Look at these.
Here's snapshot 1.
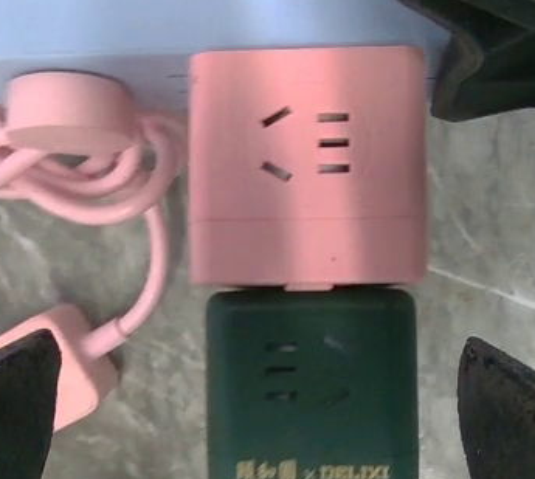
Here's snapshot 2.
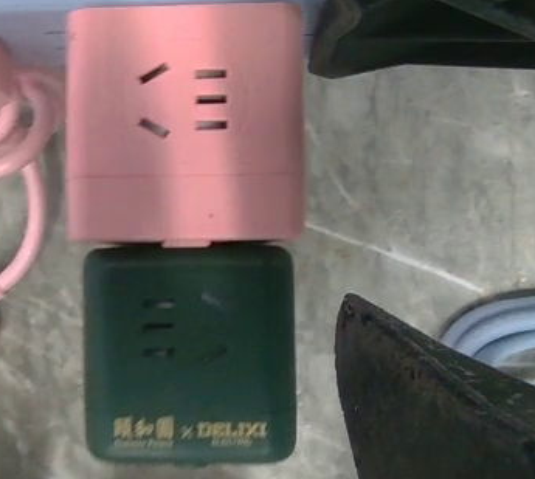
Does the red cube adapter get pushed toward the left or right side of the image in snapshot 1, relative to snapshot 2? right
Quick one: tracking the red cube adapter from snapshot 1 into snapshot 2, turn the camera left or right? left
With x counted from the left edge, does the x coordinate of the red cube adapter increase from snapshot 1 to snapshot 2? no
